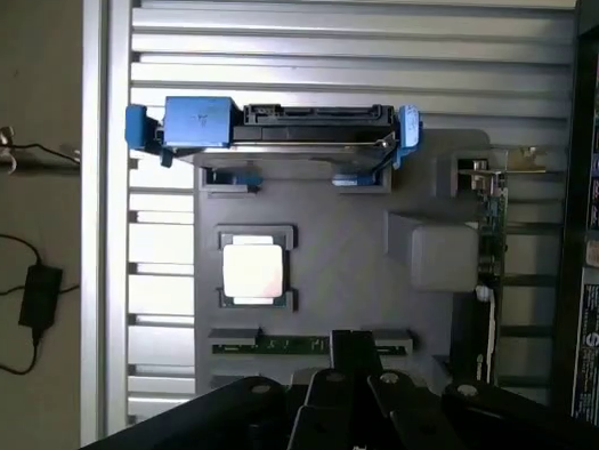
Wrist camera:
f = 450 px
I need the actual distance from the ram at (x=288, y=345) to the spot at pixel (x=3, y=438), not the on-screen one. [millimetres]
=> approx. 1329 mm
I need the actual distance from the spot at pixel (x=361, y=298) to the spot at pixel (x=290, y=75), not the on-screen one. [millimetres]
=> approx. 174 mm
I need the actual distance from the spot at pixel (x=340, y=142) to the spot at pixel (x=144, y=78), not the on-screen one. [millimetres]
=> approx. 224 mm
